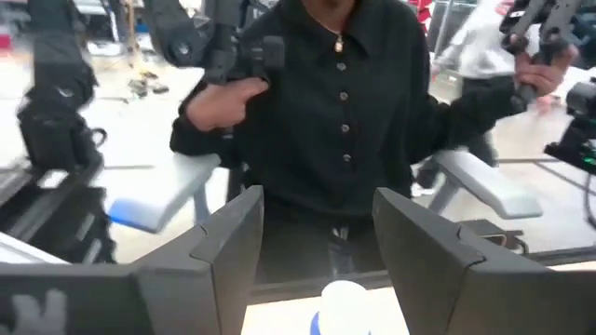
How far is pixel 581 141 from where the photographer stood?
0.573 m

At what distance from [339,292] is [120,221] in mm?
419

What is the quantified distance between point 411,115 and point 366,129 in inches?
5.41

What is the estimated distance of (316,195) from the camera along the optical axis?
2.119 ft

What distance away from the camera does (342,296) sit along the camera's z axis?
153mm

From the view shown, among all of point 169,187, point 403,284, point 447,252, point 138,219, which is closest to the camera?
point 447,252

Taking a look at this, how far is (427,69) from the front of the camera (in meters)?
0.615

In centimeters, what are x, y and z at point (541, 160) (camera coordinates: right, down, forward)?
(224.9, -7.6, 273.6)

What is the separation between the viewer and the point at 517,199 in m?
0.580

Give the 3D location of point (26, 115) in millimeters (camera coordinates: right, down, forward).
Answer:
(-313, -62, 349)

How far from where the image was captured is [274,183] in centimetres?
64.6

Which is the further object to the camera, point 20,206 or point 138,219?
point 138,219

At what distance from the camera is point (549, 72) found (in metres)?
0.508

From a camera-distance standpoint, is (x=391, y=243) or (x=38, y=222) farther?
(x=38, y=222)

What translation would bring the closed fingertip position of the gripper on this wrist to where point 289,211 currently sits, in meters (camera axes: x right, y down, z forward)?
(-0.025, 0.078, 0.571)

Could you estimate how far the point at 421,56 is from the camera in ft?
1.942

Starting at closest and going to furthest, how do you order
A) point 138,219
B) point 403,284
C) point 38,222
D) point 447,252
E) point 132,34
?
point 447,252 < point 403,284 < point 38,222 < point 138,219 < point 132,34

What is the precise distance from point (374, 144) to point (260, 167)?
239mm

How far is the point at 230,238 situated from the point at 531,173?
10.146ft

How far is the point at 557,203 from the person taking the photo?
2055 millimetres

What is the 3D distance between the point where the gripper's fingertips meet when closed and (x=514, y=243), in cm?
30.9

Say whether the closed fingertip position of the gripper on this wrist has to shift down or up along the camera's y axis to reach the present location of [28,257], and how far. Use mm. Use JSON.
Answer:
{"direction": "down", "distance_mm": 43}

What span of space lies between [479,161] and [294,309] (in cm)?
64.8

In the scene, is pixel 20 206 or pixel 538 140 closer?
pixel 20 206

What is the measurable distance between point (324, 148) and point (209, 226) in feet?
1.707

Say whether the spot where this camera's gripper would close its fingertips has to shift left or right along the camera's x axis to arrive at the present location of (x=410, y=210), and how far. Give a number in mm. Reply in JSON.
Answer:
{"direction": "right", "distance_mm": 22}

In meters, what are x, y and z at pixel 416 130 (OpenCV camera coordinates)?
(0.276, -0.087, 0.686)
